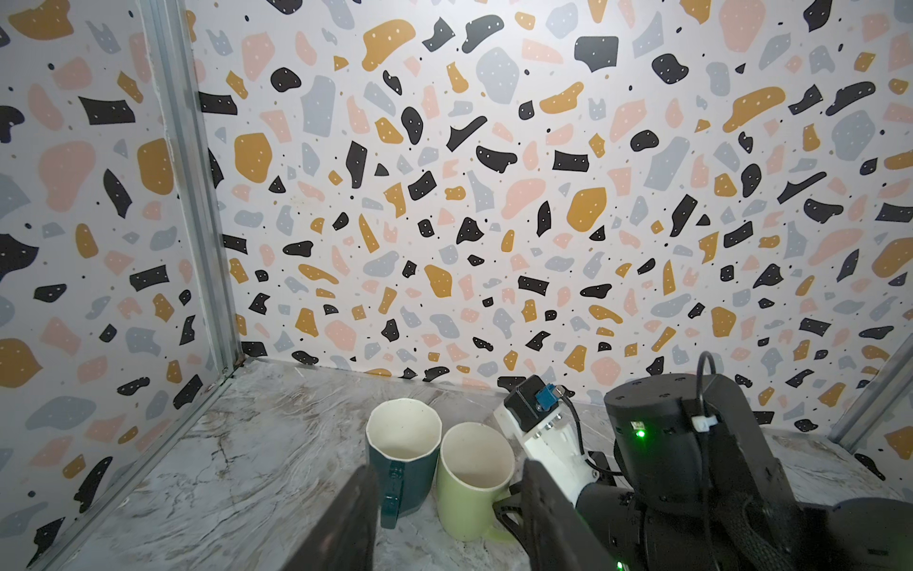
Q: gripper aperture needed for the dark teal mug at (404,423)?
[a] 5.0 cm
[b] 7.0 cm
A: [b] 7.0 cm
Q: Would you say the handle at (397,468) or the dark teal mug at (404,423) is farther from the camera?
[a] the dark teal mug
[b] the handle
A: [a] the dark teal mug
